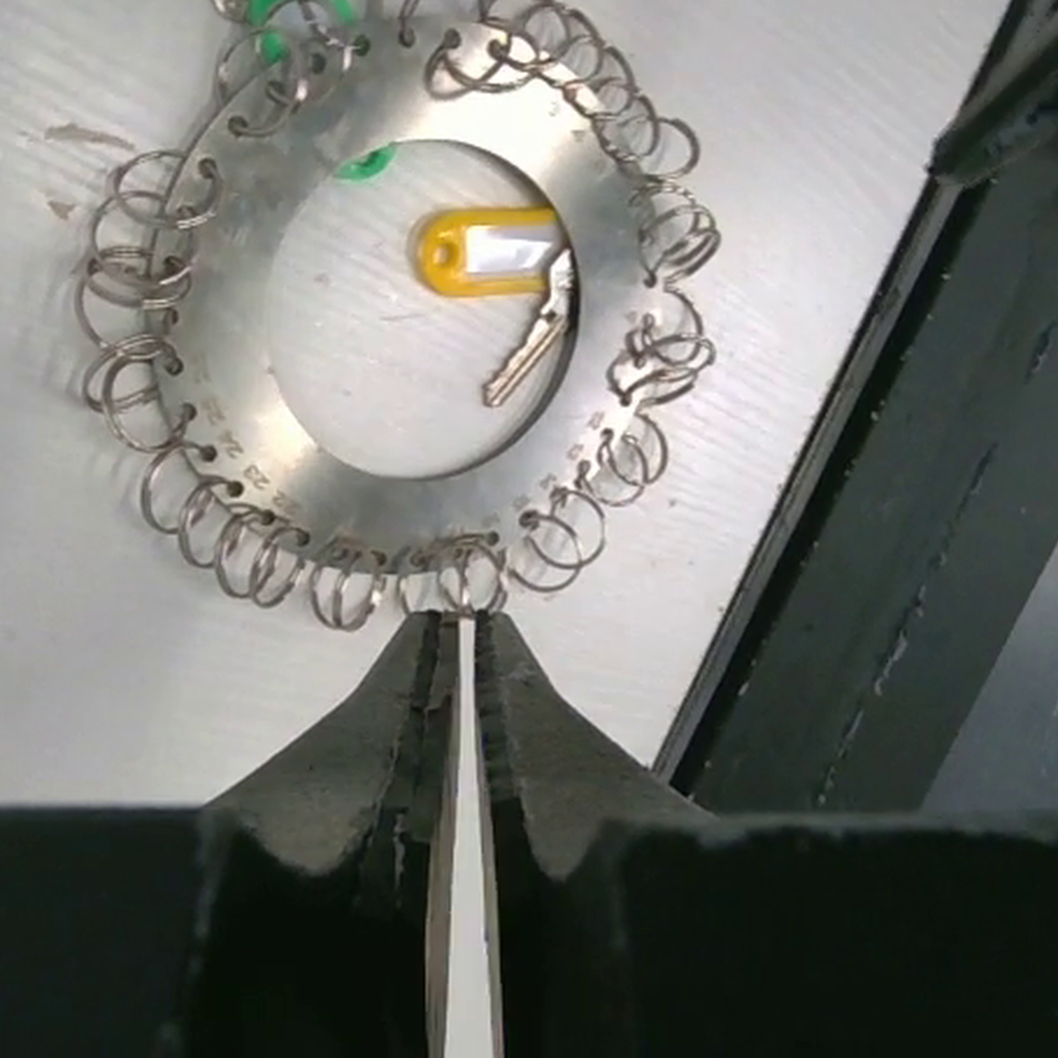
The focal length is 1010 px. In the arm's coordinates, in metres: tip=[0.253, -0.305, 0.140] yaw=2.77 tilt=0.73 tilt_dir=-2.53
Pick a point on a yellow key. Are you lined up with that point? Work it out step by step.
Yellow key: at (487, 249)
Going straight down, the gripper lands at: (262, 455)
Error right in the picture ≈ 0.062 m
Error up in the picture ≈ 0.049 m
Picture right, in the arm's axes = (cos(yaw), sin(yaw)) = (cos(2.77), sin(2.77)) = (-0.932, 0.363)
Picture up, in the arm's axes = (-sin(yaw), cos(yaw)) = (-0.363, -0.932)
Move = error right × picture right + error up × picture up = 0.062 × (-0.932, 0.363) + 0.049 × (-0.363, -0.932) = (-0.076, -0.023) m
Target = tip + move = (0.253, -0.305) + (-0.076, -0.023) = (0.177, -0.328) m
Distance to move = √((-0.076)² + (-0.023)²) = 0.079 m
Lined up (within 0.02 m)? 0.079 ≥ 0.02, so no
